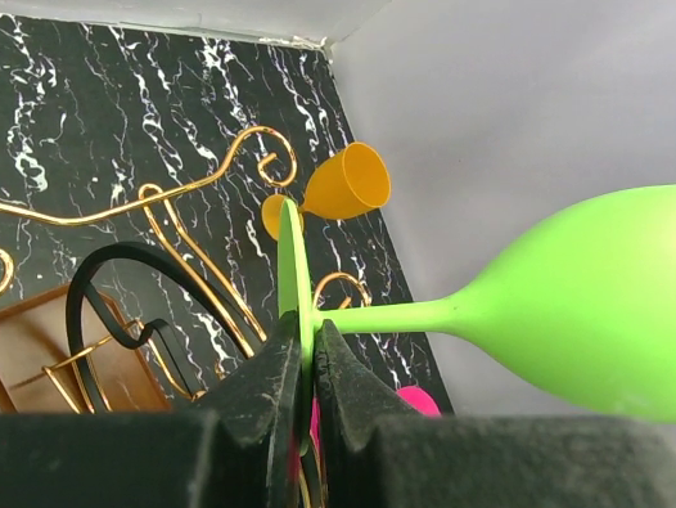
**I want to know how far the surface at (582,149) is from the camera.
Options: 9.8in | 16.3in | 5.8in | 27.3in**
27.3in

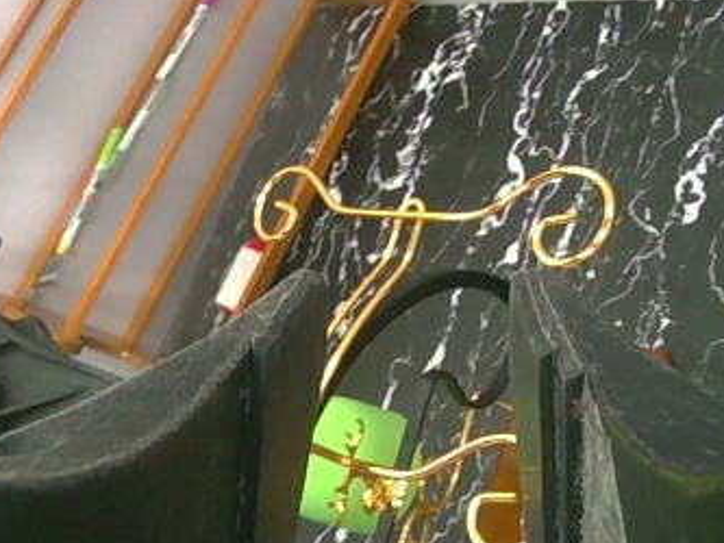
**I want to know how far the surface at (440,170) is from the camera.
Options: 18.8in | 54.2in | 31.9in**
31.9in

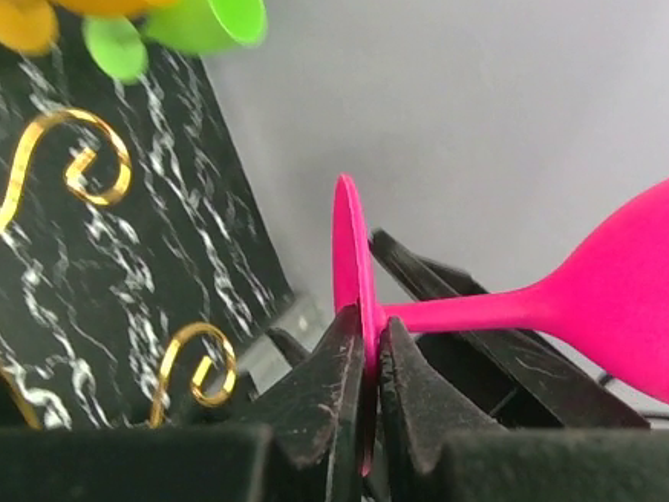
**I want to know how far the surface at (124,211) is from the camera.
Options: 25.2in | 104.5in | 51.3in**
25.2in

